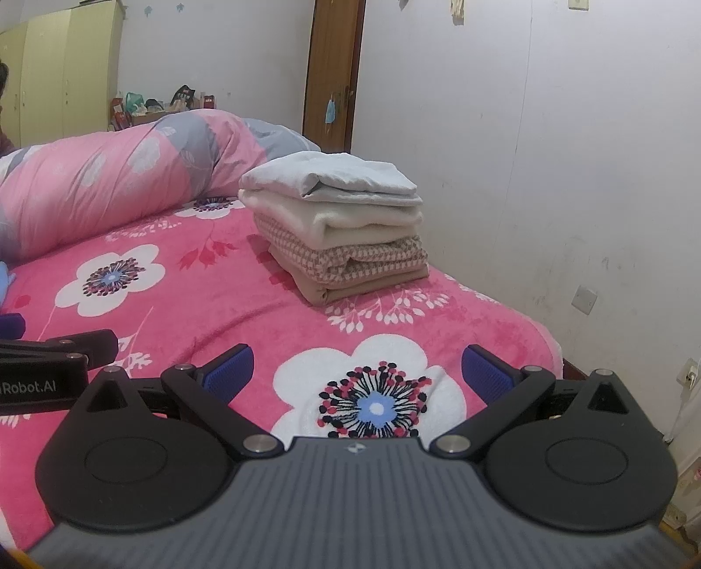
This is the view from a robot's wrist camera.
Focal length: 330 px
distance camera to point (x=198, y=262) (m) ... 0.596
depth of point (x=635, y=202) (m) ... 0.718
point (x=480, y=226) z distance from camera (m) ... 1.297
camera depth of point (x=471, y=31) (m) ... 1.052
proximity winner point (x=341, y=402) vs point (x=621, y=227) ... point (x=341, y=402)
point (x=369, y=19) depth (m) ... 1.580
